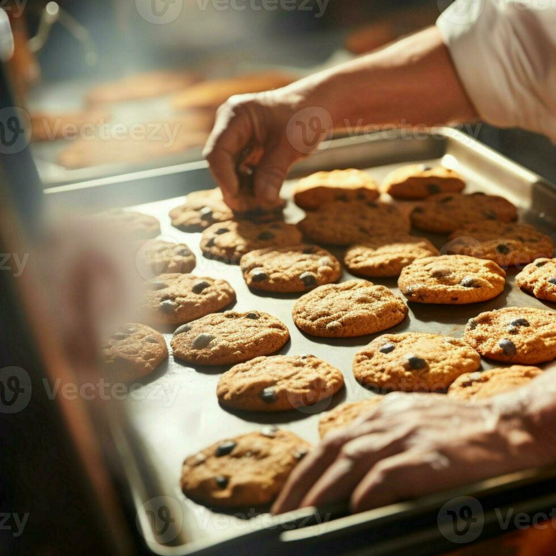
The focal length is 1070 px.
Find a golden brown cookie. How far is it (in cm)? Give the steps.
Position in the image: (243, 469)
Endpoints: (182, 489), (309, 446)
Apparent size = sqrt((309 - 182)**2 + (489 - 446)**2) = 134 px
Real size ~ 8.3 cm
Distance from the camera = focal length * real size / apparent size = 1070 * 8.3 / 134 = 66.3 cm
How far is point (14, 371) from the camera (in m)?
0.443
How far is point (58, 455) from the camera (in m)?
0.456
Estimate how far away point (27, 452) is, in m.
0.452
